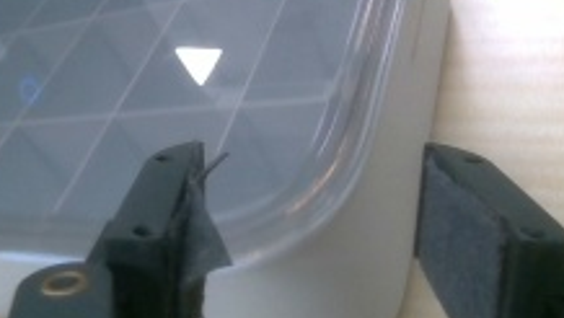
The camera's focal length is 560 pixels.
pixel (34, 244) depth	169 mm.
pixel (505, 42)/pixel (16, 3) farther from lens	Pixel (16, 3).
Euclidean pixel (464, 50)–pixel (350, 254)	155 mm.
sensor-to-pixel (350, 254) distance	154 mm.
